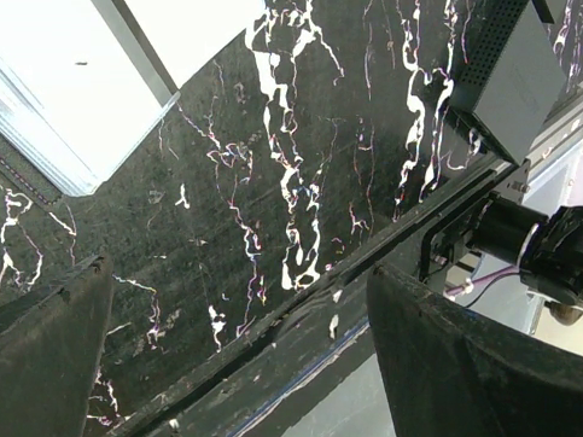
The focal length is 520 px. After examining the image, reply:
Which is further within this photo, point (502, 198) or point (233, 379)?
point (502, 198)

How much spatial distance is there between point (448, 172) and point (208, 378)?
29.5 centimetres

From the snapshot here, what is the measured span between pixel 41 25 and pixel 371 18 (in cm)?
22.1

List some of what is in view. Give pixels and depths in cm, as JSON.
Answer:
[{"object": "flat grey slab", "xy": [517, 69], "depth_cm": 46.3}]

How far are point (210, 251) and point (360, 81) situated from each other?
153 millimetres

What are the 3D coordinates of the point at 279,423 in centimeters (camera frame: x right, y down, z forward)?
(-1.2, 18.1, 46.7)

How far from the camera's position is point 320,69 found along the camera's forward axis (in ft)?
1.05

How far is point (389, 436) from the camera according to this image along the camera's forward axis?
698 millimetres

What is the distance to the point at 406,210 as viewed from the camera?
0.48m

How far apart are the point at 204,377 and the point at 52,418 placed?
0.28 m

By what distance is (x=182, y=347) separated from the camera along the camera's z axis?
0.34m

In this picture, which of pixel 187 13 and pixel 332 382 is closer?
pixel 187 13

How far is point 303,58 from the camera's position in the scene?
0.31 m

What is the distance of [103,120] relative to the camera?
0.682 ft

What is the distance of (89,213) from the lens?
24.5 centimetres

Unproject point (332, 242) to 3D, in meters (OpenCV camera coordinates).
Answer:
(0.031, 0.018, 0.412)

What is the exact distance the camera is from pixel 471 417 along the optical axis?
0.281 feet

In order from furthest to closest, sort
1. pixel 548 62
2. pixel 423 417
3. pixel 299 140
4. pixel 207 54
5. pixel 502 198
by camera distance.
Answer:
1. pixel 502 198
2. pixel 548 62
3. pixel 299 140
4. pixel 207 54
5. pixel 423 417
